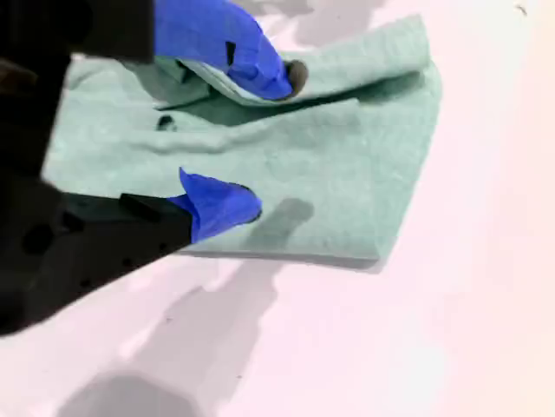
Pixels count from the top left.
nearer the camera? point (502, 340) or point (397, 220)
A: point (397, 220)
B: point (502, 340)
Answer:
B: point (502, 340)
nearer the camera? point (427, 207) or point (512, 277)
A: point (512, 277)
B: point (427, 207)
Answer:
A: point (512, 277)
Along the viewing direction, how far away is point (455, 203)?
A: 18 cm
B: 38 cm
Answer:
A: 18 cm
